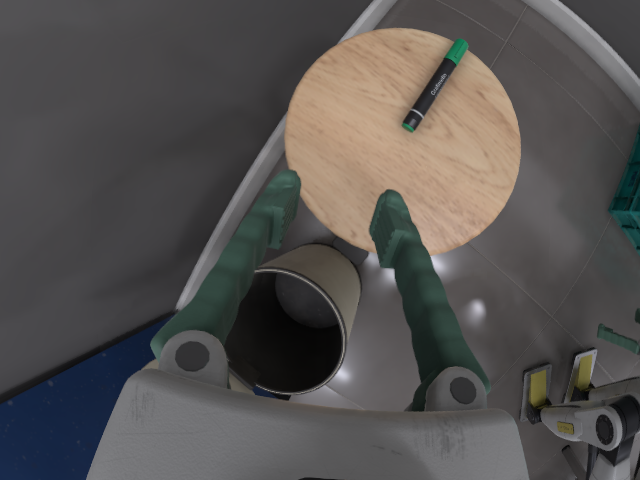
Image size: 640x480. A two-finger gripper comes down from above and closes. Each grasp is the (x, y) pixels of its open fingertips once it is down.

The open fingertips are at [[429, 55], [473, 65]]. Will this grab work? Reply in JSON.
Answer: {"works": true}

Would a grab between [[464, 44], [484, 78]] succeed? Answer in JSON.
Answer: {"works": false, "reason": "slips"}

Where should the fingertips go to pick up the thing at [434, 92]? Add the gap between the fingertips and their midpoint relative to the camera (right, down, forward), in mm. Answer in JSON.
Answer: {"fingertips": [[421, 76], [450, 94]], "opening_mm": 39, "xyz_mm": [134, -180, 288]}

